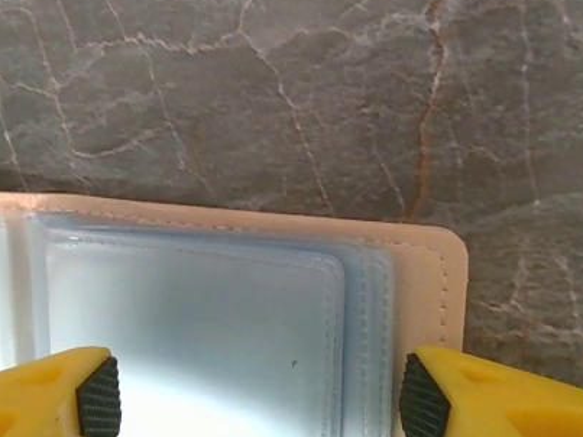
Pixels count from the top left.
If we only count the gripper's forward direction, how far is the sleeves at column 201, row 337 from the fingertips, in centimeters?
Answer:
about 0.8 cm
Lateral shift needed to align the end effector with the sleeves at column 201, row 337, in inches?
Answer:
0.4 in to the left
